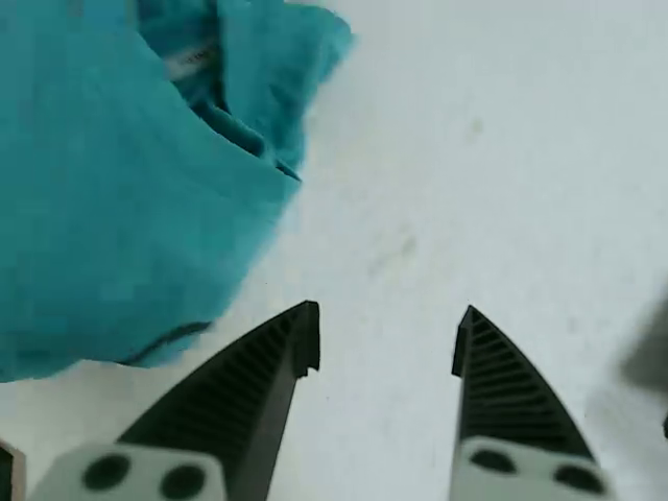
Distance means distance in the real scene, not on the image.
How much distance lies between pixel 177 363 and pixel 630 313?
0.746 ft

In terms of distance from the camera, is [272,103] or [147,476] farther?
[272,103]

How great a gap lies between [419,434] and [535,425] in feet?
0.554

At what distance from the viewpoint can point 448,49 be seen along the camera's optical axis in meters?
0.222

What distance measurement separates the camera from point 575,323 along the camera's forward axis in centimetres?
23.5

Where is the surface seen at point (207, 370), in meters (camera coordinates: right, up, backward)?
(-0.030, -0.026, -0.101)

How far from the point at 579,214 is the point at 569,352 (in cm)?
6.9

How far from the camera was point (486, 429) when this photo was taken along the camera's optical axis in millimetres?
84

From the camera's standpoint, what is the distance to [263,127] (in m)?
0.223

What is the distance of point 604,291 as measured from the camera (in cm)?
23.4

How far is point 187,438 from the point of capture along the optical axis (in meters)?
0.083

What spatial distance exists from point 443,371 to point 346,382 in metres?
0.049

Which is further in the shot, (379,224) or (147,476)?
(379,224)

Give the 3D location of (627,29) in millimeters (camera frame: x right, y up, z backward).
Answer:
(133, 104, -221)

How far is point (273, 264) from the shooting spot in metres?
0.231

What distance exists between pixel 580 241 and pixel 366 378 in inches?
4.94

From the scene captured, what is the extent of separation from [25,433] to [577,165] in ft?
1.003

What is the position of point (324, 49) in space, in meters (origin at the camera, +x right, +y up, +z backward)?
(-0.010, 0.092, -0.215)

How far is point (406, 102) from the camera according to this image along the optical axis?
0.224 meters

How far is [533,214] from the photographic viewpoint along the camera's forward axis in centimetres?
23.0
